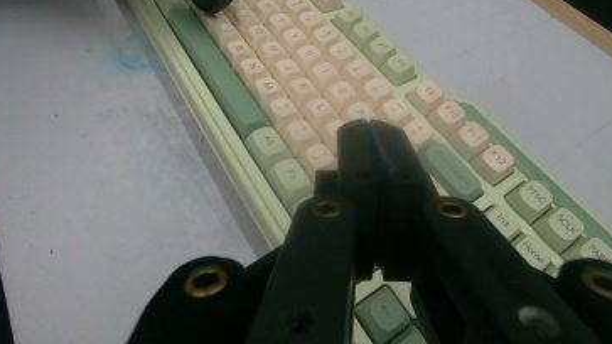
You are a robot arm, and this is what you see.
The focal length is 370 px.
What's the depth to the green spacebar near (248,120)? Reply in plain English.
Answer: The distance from the camera to the green spacebar near (248,120) is 19.9 cm.
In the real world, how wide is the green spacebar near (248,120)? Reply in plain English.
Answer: The real-world width of the green spacebar near (248,120) is close to 1.7 cm.
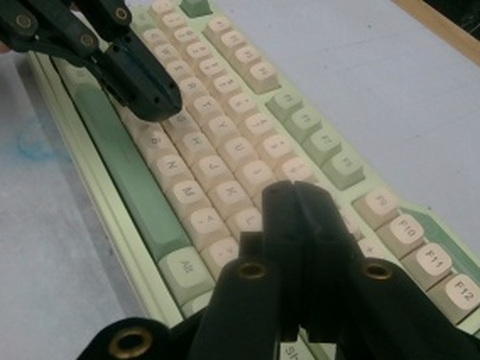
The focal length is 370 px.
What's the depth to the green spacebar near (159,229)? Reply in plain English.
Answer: The distance from the camera to the green spacebar near (159,229) is 16.8 cm.
